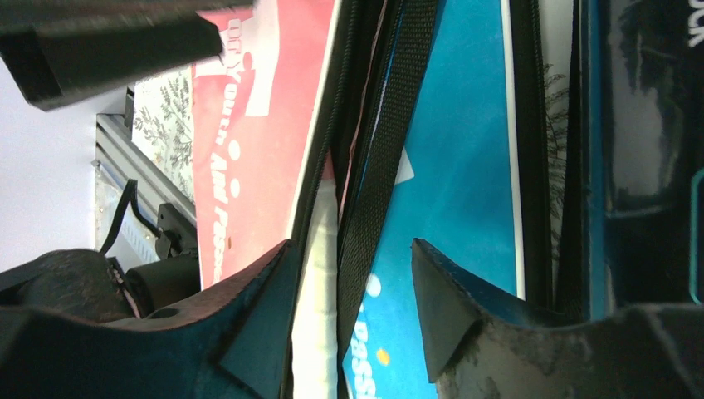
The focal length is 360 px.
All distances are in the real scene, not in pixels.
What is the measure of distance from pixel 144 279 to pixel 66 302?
5.9 cm

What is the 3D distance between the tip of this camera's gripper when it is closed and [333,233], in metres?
0.034

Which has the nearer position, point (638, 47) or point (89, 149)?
point (638, 47)

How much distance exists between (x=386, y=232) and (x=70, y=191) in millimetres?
544

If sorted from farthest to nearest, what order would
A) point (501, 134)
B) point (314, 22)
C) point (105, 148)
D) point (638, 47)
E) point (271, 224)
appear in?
point (105, 148) → point (271, 224) → point (314, 22) → point (501, 134) → point (638, 47)

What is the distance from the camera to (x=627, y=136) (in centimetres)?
9.6

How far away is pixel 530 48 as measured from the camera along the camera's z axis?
0.136m

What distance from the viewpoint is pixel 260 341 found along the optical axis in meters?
0.096

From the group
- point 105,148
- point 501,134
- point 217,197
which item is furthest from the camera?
point 105,148

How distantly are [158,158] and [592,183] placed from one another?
0.405m

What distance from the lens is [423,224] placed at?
0.165 meters

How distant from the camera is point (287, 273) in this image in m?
0.131

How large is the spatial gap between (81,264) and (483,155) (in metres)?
0.282

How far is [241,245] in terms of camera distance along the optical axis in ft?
0.756

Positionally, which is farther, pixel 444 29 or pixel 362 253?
pixel 362 253

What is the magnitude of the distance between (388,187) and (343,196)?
0.080 feet

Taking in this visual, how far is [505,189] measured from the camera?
0.472 feet

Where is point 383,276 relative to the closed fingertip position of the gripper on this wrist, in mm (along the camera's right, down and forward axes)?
(15, 18, 32)

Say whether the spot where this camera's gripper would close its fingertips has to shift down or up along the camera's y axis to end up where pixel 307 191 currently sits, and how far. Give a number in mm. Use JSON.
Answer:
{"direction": "up", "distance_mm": 24}

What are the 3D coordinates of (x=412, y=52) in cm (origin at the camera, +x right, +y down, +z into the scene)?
(2.5, -6.5, 15.5)

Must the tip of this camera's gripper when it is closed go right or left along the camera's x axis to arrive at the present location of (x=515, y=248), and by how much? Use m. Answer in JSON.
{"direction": "right", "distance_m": 0.065}

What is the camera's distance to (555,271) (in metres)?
0.154

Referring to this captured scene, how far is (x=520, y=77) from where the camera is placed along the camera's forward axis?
137mm

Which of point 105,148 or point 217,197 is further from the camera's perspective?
point 105,148

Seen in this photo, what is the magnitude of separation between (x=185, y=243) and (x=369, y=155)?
0.267 m

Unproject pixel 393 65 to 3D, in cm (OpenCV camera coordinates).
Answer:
(1.7, -6.2, 16.0)

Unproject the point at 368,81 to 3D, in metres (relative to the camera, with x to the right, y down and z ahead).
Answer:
(0.006, -0.057, 0.167)
